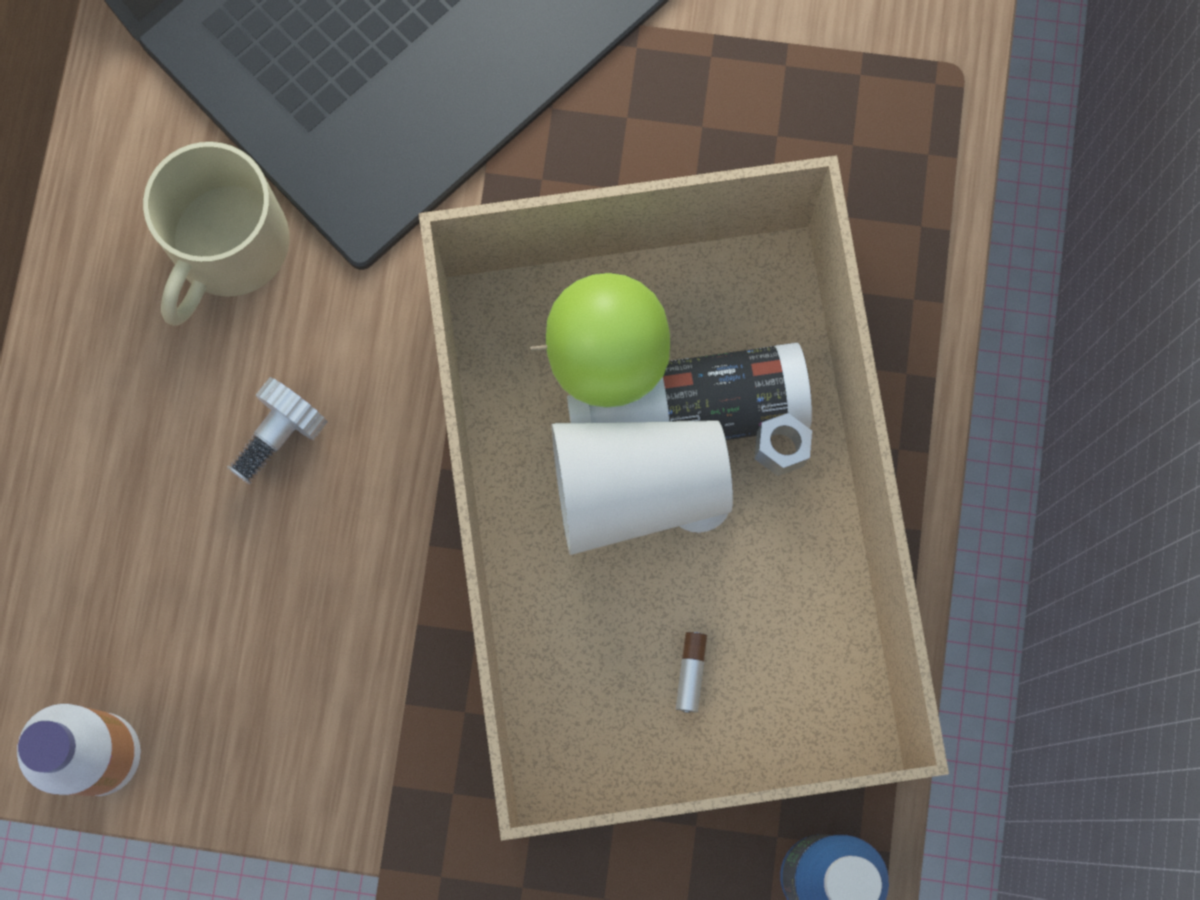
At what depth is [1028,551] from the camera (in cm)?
205.3

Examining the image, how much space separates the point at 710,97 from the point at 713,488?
0.310m

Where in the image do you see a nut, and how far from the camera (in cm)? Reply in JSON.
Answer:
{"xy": [791, 432], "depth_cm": 115.6}

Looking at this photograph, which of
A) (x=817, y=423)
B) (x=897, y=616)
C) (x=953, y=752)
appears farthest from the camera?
(x=953, y=752)

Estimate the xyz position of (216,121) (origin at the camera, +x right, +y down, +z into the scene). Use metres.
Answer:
(-0.263, -0.225, 1.248)

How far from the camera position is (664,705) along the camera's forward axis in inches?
46.15

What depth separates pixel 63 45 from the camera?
5.427ft

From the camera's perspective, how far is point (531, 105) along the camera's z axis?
1.249m

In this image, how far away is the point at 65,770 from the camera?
1072 millimetres

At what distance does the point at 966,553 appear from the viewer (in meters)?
2.053

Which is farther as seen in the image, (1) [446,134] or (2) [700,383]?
(1) [446,134]

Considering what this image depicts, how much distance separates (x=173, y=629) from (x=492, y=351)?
0.278 meters

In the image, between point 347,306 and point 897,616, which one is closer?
point 897,616

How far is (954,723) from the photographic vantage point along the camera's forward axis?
6.609 ft

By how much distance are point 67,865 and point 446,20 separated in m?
1.146

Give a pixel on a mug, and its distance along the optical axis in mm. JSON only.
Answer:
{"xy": [213, 220], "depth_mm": 1241}

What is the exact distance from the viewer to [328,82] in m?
1.253

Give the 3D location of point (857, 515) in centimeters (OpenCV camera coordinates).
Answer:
(16.9, 4.3, 119.7)

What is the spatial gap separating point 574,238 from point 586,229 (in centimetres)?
1.7
